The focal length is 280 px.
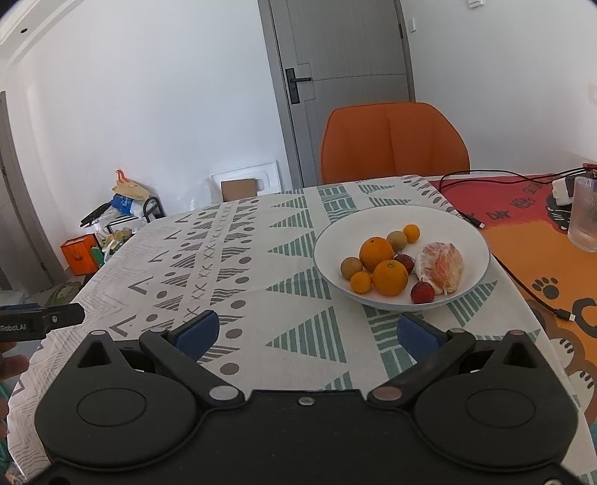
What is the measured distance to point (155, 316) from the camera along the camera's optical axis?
320mm

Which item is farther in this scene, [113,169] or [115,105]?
[113,169]

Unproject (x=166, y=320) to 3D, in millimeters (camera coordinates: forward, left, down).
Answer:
(312, 177, 93)

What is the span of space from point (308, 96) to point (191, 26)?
3.073 ft

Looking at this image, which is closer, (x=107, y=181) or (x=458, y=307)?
(x=458, y=307)

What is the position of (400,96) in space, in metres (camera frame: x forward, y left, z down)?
(1.529, -0.602, -0.968)

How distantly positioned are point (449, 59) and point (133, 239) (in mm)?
1458

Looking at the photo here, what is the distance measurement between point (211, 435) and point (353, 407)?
0.099 feet

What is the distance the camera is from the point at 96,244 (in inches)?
73.37

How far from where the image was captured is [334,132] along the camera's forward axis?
0.77m

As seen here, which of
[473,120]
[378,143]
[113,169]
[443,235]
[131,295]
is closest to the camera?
[443,235]

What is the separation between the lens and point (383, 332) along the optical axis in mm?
250

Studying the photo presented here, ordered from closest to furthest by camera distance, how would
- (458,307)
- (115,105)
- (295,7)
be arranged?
1. (458,307)
2. (295,7)
3. (115,105)

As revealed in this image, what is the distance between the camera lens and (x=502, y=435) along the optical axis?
3.5 cm

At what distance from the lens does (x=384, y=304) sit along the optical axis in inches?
9.18

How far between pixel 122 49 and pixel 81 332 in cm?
203.0

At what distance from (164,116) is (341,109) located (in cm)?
139.3

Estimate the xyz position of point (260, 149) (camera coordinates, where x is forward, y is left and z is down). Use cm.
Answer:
(171.0, 29.8, -63.0)

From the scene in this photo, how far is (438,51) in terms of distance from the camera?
1.04 m

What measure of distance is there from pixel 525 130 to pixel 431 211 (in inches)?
28.45

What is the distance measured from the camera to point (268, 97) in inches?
60.64

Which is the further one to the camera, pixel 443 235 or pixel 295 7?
pixel 295 7

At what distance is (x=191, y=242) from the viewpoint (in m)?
0.48
